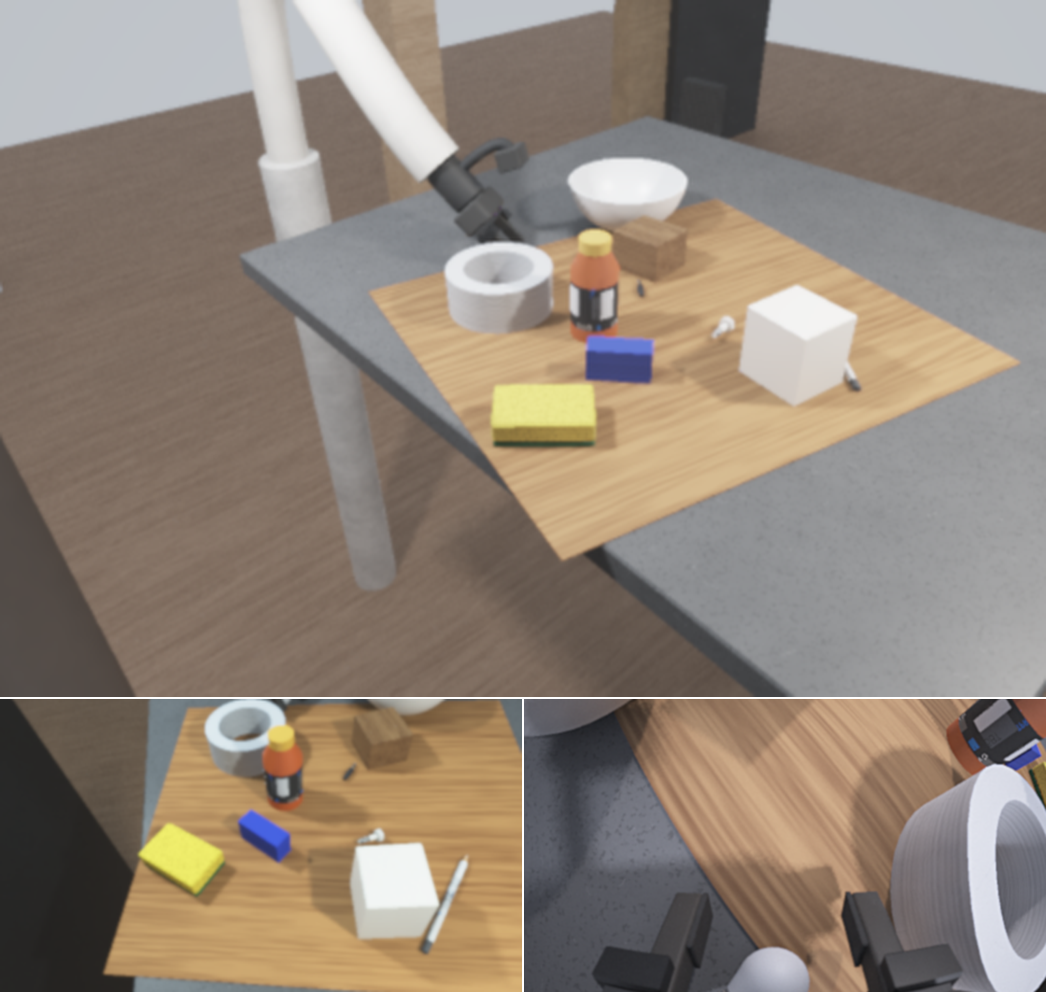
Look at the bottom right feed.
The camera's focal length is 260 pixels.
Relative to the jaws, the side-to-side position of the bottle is 0.139 m right.
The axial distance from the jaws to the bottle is 0.048 m.
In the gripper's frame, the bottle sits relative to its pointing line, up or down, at 0.083 m up.
